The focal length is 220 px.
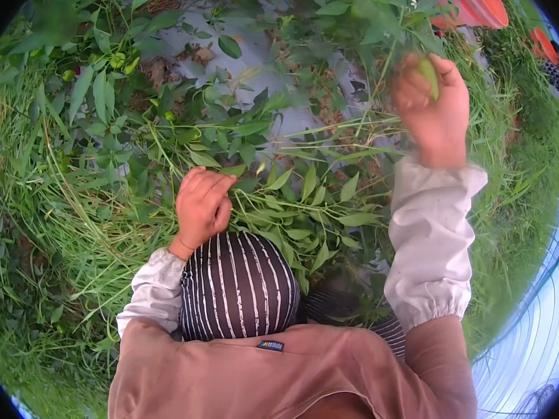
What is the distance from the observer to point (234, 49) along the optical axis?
0.926 feet

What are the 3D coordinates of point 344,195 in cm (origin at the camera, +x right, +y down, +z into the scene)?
(13.3, -2.8, 42.3)

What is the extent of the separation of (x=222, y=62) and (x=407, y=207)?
460 mm

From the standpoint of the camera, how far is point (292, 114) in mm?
474

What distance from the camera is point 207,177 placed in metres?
0.303

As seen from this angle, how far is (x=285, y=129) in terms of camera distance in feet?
1.597

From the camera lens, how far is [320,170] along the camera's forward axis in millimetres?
486

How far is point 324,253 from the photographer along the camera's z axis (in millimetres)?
357

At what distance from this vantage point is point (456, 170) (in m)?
0.172

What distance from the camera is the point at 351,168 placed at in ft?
1.538

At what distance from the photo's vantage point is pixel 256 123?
11.82 inches

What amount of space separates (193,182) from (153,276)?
16.3cm

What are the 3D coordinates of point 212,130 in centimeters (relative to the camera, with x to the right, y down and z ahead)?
(-10.7, -12.6, 31.5)

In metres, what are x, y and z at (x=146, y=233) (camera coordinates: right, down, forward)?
(-0.314, 0.056, 0.437)
